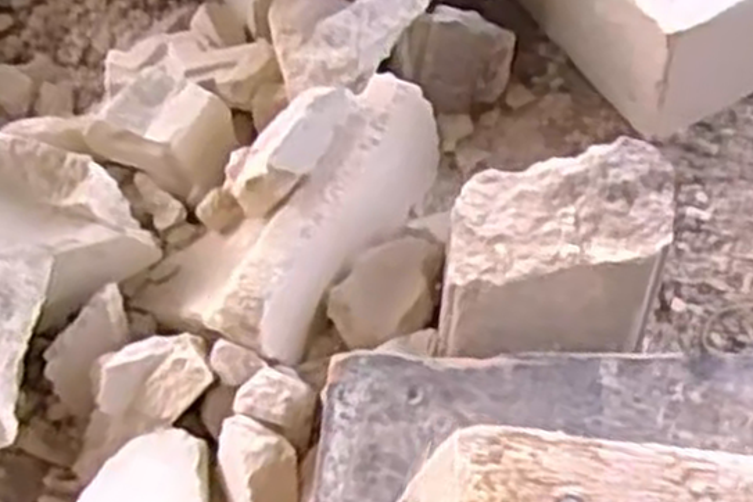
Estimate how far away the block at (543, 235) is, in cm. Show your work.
Edges: (446, 248), (669, 248)
Real span ≈ 11.6 cm
Span in the image = 669 − 446 = 223 px
Focal length ≈ 1100 px
Depth = focal length × real span / span in the image = 1100 × 11.6 / 223 = 57.2 cm
